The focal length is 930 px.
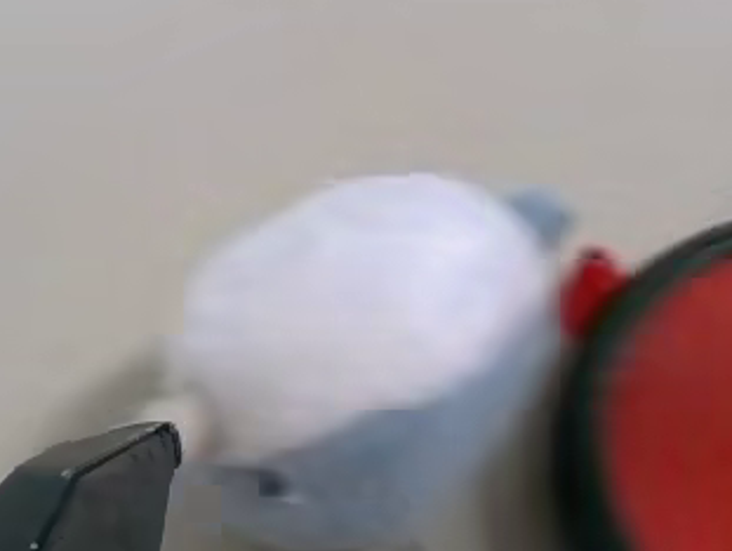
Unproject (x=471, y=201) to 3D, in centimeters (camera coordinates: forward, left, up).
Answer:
(18.0, -2.0, 1.4)

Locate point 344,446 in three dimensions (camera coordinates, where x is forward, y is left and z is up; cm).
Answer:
(15.6, 0.4, -2.9)

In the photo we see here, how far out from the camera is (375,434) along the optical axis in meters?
0.156

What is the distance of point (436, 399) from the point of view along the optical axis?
0.514ft

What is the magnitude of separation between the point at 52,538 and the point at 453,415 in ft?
0.323

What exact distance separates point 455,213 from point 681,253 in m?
0.080

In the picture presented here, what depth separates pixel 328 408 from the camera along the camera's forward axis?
156mm

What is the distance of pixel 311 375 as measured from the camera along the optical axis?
15.7 cm

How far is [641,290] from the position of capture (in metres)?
0.216

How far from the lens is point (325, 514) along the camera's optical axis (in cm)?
16.4

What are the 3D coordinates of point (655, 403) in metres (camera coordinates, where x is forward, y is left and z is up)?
(0.193, -0.062, -0.027)

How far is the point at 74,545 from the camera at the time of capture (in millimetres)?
72

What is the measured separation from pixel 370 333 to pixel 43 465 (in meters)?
0.082

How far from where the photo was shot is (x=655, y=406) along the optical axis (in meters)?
0.193

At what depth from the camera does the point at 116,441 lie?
0.095 metres
